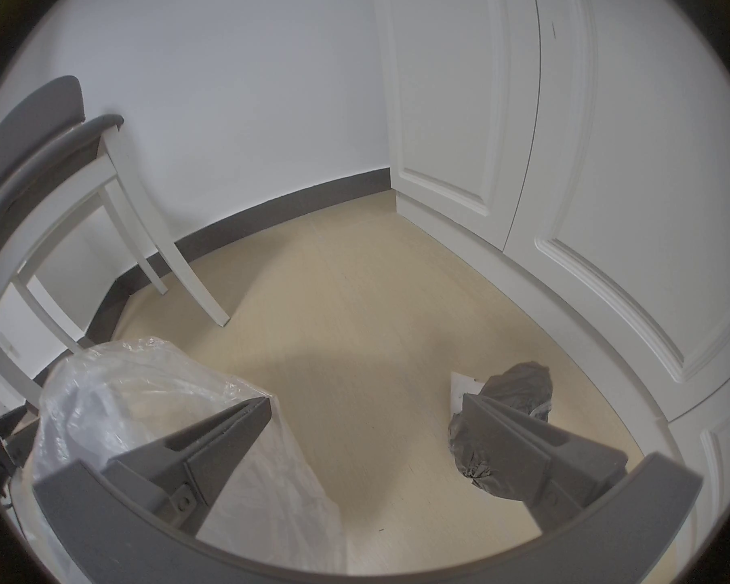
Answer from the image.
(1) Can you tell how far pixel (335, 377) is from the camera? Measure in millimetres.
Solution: 302
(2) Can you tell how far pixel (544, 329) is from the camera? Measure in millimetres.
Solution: 302
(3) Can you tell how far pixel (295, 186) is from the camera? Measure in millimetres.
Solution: 656
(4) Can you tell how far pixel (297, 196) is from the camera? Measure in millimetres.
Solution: 679
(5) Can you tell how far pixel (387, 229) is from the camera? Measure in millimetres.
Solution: 589
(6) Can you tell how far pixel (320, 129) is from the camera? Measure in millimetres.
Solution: 565
